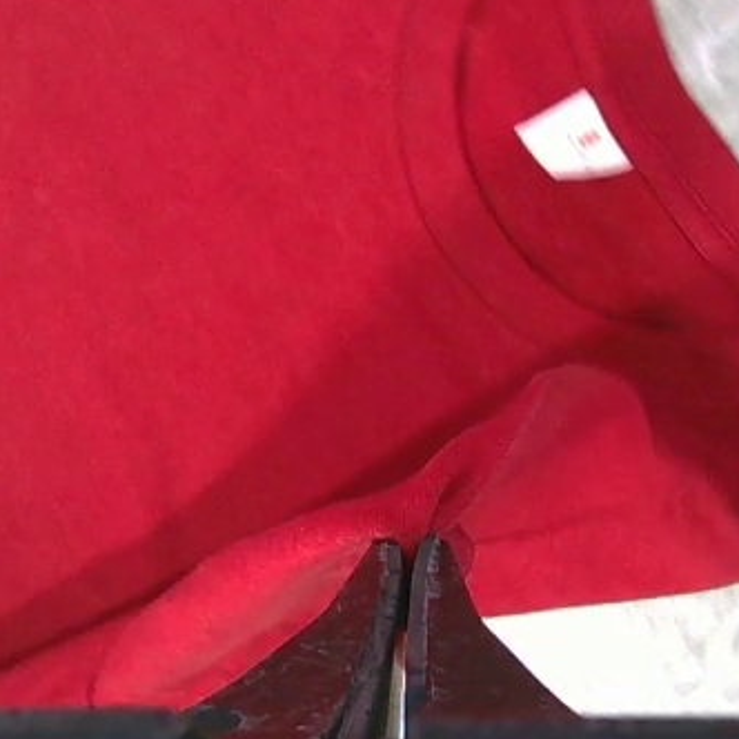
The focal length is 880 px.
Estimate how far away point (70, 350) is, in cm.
33.2
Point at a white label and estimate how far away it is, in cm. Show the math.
Position in the image: (570, 143)
Edges: (550, 108), (590, 177)
Apparent span = sqrt((590 - 550)^2 + (177 - 108)^2) = 80 px
Real span ≈ 2.5 cm
Distance = focal length * real span / apparent span = 880 * 2.5 / 80 = 27.5 cm
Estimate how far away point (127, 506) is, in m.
0.343
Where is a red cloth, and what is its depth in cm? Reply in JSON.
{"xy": [154, 277], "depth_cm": 31.8}
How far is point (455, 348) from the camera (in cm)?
30.2
